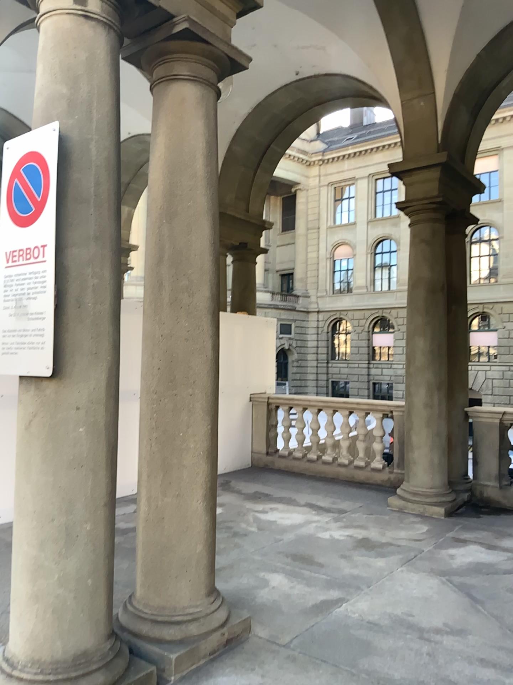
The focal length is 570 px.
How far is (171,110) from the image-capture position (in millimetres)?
2930

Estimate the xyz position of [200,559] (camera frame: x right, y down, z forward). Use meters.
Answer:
(-0.28, 1.13, 2.88)

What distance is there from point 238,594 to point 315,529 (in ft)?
4.68

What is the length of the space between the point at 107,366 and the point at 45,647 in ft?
3.75

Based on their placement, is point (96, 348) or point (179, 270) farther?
point (179, 270)

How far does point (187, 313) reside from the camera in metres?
2.85

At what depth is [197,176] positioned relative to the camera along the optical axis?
2.88 m

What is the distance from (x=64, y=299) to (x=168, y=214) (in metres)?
0.83

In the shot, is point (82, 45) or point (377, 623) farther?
point (377, 623)

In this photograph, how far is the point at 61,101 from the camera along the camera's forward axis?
2389 mm

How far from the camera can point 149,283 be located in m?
2.98

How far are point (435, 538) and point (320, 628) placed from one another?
1933mm

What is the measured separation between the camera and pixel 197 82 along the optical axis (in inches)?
116

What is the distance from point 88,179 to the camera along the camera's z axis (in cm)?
237

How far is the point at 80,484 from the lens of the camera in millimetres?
2324

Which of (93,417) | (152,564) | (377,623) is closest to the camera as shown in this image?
(93,417)

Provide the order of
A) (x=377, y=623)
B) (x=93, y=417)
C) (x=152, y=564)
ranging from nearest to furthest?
1. (x=93, y=417)
2. (x=152, y=564)
3. (x=377, y=623)

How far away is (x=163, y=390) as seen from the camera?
2.89 metres

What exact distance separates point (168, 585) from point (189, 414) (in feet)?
2.80

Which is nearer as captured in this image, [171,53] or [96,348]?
[96,348]

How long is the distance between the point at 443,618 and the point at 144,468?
6.18 ft

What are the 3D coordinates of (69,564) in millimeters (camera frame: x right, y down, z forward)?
(-749, 924, 2287)

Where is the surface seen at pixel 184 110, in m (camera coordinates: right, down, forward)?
(-0.37, -1.16, 2.92)
